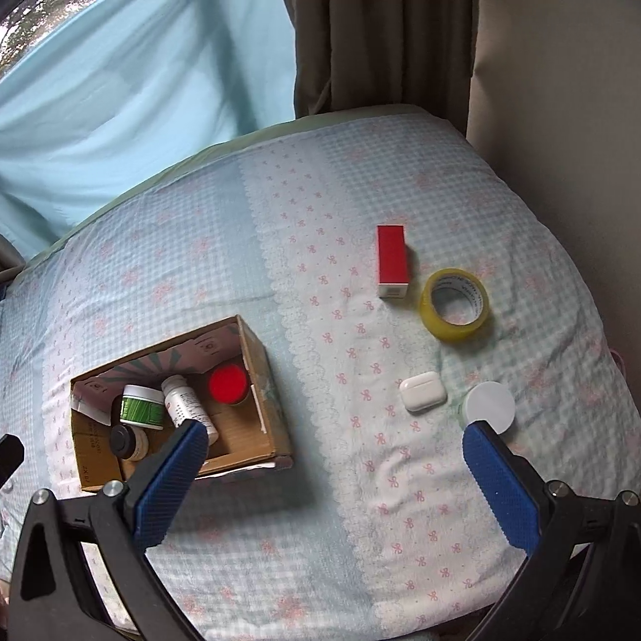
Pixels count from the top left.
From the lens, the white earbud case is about thirty-seven centimetres away.
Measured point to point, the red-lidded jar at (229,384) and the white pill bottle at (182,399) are seven centimetres apart.
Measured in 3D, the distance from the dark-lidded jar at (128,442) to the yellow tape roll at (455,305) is fifty-one centimetres.
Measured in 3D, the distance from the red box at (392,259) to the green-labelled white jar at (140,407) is forty-one centimetres.
